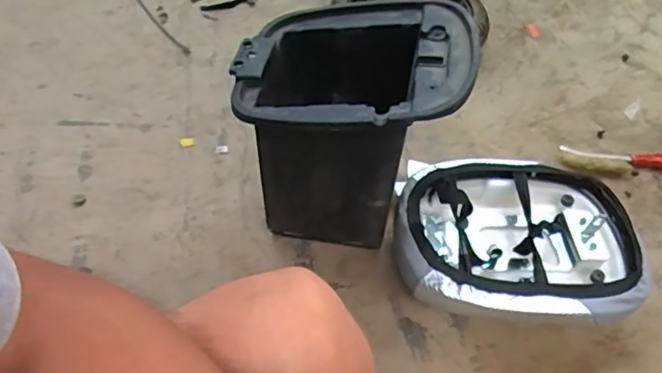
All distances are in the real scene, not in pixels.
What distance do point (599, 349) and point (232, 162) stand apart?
66.8 cm

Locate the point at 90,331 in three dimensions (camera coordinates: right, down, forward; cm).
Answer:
(-13.1, 7.9, 31.0)

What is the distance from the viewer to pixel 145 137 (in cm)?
101.2

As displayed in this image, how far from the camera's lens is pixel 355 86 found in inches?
31.50

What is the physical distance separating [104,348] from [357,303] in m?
0.560

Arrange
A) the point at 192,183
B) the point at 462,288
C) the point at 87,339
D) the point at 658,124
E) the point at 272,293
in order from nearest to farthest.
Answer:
1. the point at 87,339
2. the point at 272,293
3. the point at 462,288
4. the point at 192,183
5. the point at 658,124

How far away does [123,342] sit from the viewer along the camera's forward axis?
0.305 metres

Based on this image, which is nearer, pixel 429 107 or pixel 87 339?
pixel 87 339

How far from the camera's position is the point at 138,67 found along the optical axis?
3.655ft

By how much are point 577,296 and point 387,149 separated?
13.15 inches

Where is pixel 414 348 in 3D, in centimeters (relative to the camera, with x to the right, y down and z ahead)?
(12.0, 23.2, 78.3)

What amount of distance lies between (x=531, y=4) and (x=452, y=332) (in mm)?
917

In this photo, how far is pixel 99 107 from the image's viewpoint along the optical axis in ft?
3.415

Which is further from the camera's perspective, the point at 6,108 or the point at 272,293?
the point at 6,108

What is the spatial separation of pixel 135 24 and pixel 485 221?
829mm

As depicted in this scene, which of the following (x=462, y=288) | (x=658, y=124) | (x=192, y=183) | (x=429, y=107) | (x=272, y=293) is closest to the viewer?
(x=272, y=293)

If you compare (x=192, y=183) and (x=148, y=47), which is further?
(x=148, y=47)

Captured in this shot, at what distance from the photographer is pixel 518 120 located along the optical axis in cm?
108.5

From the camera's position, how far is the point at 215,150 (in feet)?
3.279

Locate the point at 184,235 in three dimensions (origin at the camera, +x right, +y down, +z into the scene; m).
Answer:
(-0.234, 0.078, 0.899)

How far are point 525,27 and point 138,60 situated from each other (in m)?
0.873

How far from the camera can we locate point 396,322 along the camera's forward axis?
0.806m

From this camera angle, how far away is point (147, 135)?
1.013 meters
